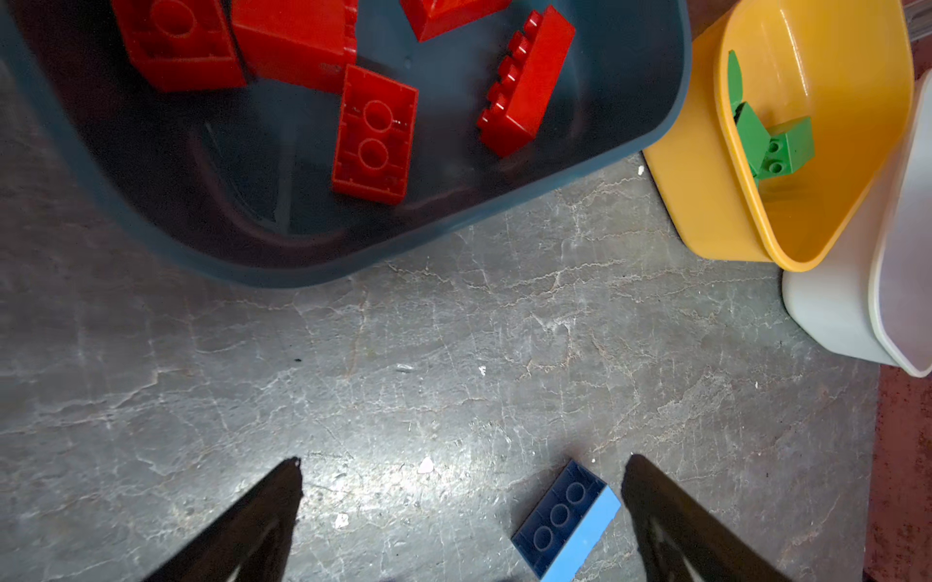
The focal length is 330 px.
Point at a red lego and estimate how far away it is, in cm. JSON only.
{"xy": [380, 102], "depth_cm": 14.6}
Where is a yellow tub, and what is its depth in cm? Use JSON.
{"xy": [823, 53], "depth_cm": 29.2}
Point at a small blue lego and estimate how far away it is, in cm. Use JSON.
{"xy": [555, 540], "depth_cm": 19.7}
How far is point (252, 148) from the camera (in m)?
0.147
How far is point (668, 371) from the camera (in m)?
0.263
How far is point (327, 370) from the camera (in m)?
0.165
